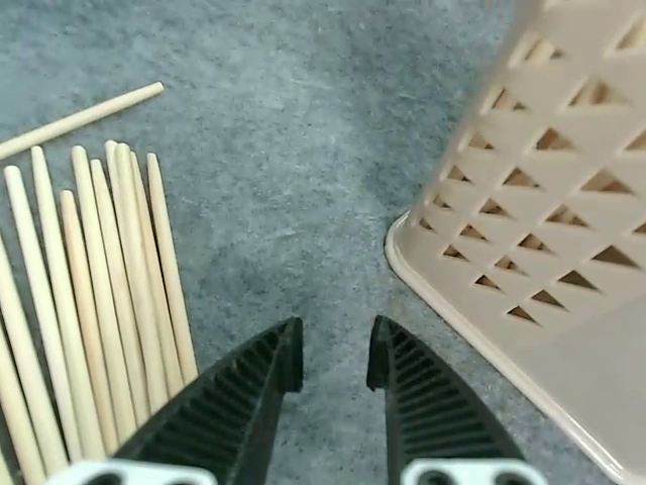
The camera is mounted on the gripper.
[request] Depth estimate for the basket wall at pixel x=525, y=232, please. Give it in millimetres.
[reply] The basket wall at pixel x=525, y=232 sits about 136 millimetres away.
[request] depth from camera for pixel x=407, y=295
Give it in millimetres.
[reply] Roughly 193 millimetres from the viewpoint.
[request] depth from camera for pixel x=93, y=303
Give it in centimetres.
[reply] Its depth is about 16.4 centimetres.
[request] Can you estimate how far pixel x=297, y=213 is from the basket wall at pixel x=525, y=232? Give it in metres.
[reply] It's about 0.099 metres.
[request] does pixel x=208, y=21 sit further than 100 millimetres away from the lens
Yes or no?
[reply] yes
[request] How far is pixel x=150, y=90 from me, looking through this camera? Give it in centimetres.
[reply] 21.6 centimetres, roughly.
